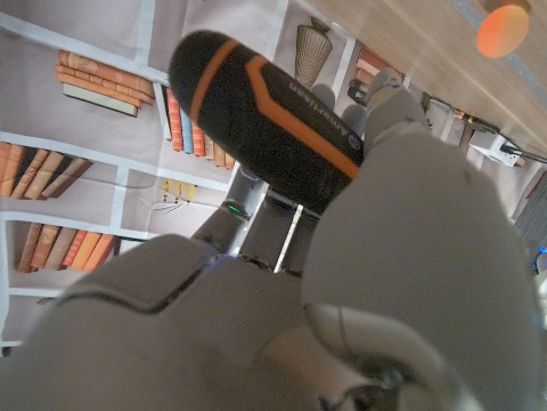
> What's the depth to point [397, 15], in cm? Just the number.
35.8
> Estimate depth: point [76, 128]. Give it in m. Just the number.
0.455
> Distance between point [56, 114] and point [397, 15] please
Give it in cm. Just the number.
54.6
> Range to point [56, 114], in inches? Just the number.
17.4
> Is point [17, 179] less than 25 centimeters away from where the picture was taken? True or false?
false
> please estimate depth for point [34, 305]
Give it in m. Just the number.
0.560
